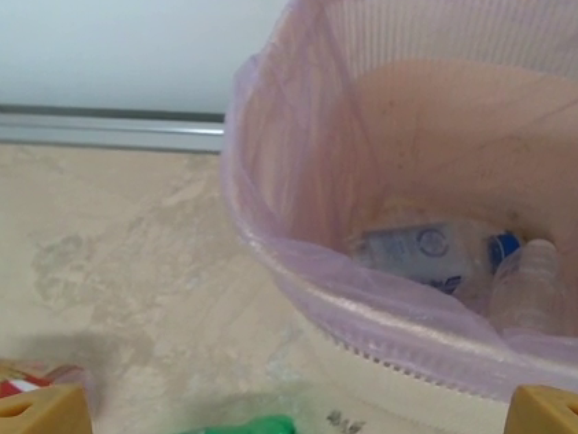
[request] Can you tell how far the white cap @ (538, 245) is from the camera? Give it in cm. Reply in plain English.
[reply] The white cap @ (538, 245) has a depth from the camera of 47.4 centimeters.
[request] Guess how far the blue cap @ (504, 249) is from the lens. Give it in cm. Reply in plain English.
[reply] From the look of it, the blue cap @ (504, 249) is 48.3 centimeters from the camera.
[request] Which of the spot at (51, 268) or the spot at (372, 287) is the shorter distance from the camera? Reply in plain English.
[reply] Out of the spot at (51, 268) and the spot at (372, 287), closest to the camera is the spot at (372, 287).
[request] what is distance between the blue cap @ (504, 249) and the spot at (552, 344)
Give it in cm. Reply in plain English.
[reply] distance from the blue cap @ (504, 249) to the spot at (552, 344) is roughly 32.2 centimeters
